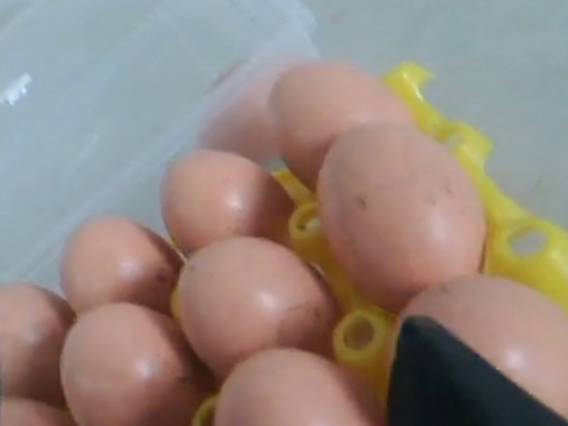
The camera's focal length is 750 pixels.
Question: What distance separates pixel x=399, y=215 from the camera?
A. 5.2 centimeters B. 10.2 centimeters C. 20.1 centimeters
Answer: C. 20.1 centimeters

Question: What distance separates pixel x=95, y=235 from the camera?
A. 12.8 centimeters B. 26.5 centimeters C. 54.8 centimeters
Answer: B. 26.5 centimeters

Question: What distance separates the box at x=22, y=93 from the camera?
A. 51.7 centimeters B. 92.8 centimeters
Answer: A. 51.7 centimeters

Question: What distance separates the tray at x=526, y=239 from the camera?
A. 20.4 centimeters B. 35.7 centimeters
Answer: A. 20.4 centimeters

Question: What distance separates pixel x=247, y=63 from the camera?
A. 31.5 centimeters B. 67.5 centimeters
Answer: A. 31.5 centimeters

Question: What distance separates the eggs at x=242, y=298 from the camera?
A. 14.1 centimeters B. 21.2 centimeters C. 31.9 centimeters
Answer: B. 21.2 centimeters

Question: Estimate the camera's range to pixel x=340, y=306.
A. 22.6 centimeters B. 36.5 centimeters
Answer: A. 22.6 centimeters

